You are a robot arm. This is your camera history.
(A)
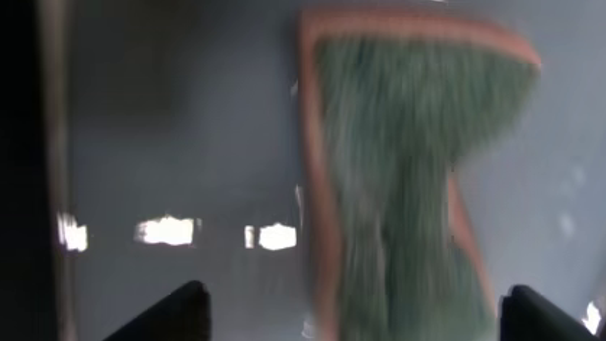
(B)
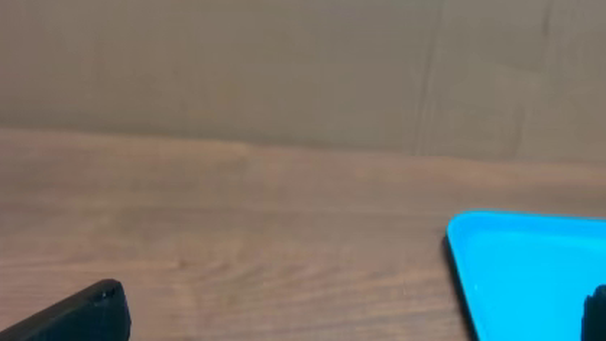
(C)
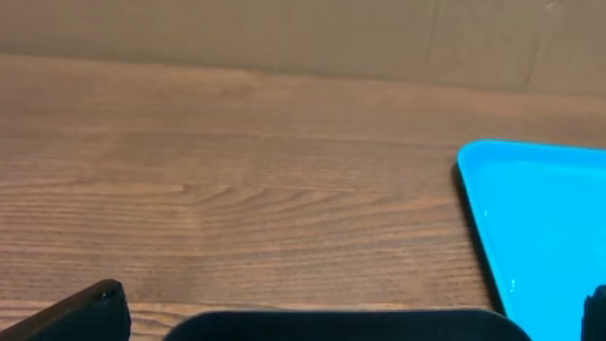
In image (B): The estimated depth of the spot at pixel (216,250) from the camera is 430 mm.
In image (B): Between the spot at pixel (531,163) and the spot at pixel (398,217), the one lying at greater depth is the spot at pixel (531,163).
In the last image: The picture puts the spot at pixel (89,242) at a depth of 345 mm.
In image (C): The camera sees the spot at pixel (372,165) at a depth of 439 mm.
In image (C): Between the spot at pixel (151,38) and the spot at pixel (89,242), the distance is 334 mm.
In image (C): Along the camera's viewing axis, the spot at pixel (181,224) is 362 mm out.
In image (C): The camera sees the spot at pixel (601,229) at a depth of 367 mm.
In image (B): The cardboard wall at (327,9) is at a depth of 561 mm.
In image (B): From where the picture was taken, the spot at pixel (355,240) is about 450 mm away.
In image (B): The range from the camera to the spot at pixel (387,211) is 497 mm.
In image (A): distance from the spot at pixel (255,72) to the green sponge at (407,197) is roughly 52 mm
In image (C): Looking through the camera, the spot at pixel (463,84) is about 609 mm away.
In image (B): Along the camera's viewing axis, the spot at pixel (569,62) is 577 mm out.
